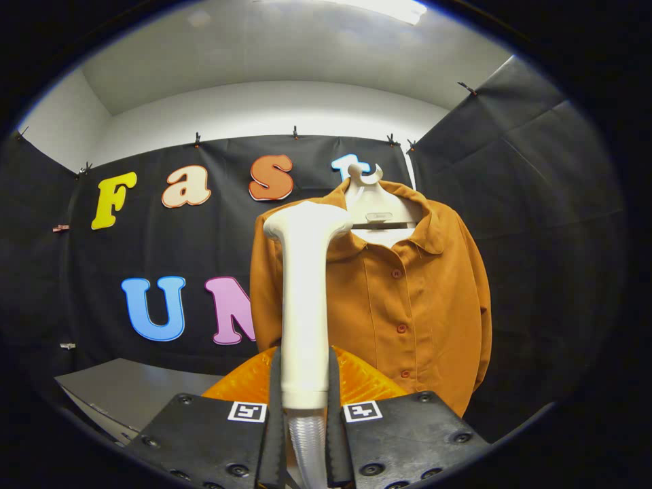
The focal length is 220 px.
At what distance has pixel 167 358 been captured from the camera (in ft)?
2.060

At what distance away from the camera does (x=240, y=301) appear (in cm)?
77.7

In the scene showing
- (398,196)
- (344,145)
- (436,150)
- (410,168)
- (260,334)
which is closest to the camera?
(260,334)

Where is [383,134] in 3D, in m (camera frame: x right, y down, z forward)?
(0.378, -0.797, 1.223)

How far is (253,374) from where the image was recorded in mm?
90

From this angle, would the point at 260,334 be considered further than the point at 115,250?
No

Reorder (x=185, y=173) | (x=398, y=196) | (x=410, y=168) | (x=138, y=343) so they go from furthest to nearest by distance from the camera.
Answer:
1. (x=410, y=168)
2. (x=185, y=173)
3. (x=138, y=343)
4. (x=398, y=196)

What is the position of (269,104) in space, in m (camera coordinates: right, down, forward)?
(-0.323, -1.001, 1.089)

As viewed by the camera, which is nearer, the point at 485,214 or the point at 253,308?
the point at 253,308

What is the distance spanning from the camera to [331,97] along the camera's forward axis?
1.223m

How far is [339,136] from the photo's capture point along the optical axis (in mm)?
1115

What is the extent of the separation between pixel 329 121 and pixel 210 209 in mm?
905

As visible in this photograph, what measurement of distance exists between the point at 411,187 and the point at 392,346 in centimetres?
111.0

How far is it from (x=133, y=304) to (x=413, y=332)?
1000mm

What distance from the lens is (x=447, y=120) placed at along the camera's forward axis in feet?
2.623

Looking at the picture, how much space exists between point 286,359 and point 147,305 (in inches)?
35.96

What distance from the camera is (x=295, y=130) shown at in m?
1.063

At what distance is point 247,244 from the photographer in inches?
33.19

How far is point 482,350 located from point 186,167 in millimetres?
1293

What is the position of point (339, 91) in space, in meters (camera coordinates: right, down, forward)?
(0.131, -1.298, 1.265)

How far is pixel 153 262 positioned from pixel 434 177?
1396 millimetres

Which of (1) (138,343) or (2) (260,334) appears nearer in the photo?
(2) (260,334)

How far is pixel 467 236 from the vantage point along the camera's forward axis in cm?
38.1
